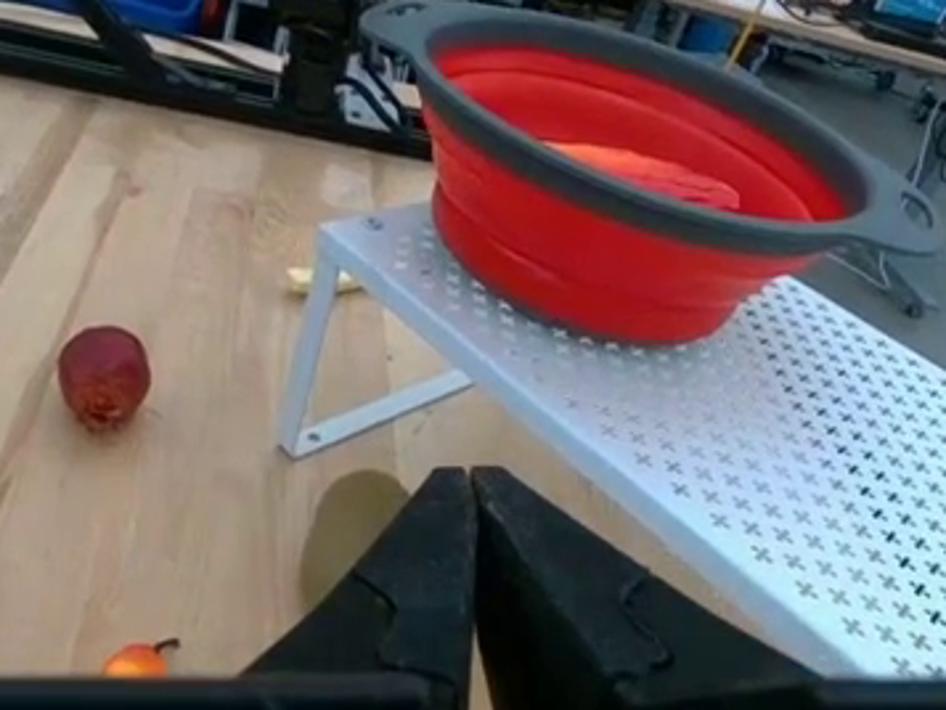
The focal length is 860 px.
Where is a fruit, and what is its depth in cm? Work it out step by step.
Position in the image: (104, 361)
Edges: (88, 328), (119, 421)
Apparent size = sqrt((119 - 88)^2 + (421 - 328)^2) = 98 px
Actual size ≈ 4.9 cm
Depth = focal length * actual size / apparent size = 860 * 4.9 / 98 = 43.0 cm
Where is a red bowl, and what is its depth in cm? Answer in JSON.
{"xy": [634, 266], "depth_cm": 29.9}
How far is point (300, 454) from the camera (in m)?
0.453
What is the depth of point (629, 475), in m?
0.289
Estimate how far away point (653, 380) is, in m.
0.337
